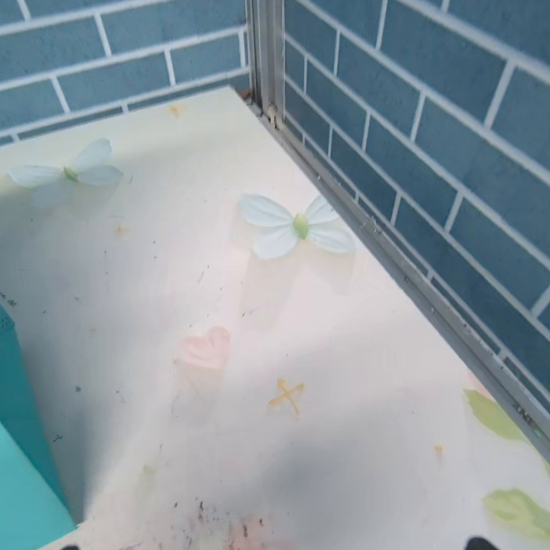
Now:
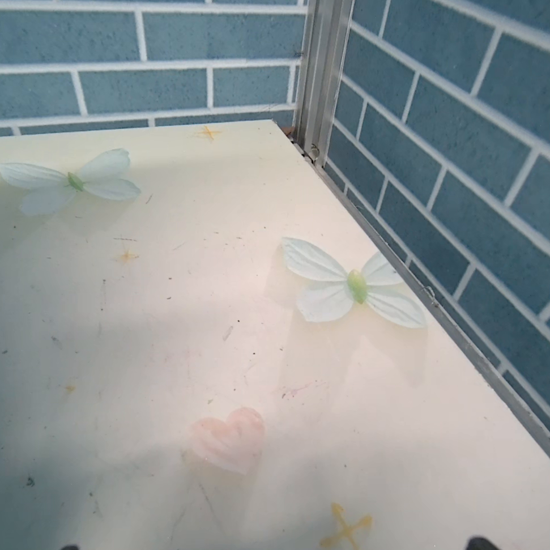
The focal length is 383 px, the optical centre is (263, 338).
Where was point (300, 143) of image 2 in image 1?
[258, 103]
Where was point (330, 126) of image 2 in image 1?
[283, 82]
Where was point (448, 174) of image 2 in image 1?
[371, 118]
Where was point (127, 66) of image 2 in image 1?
[96, 63]
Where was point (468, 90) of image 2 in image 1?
[374, 45]
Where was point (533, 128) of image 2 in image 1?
[418, 75]
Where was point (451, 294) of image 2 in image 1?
[389, 220]
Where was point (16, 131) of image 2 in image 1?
[15, 138]
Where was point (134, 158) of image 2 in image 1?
[114, 145]
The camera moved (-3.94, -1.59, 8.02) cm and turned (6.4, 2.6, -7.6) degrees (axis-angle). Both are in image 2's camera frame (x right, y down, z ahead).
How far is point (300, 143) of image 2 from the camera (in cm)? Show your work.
In image 1: (258, 103)
Lens distortion: small, but non-square pixels can throw off triangulation
Estimated depth ≈ 45.3 cm
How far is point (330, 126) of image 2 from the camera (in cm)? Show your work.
In image 1: (283, 82)
Lens distortion: small, but non-square pixels can throw off triangulation
Estimated depth ≈ 44.1 cm
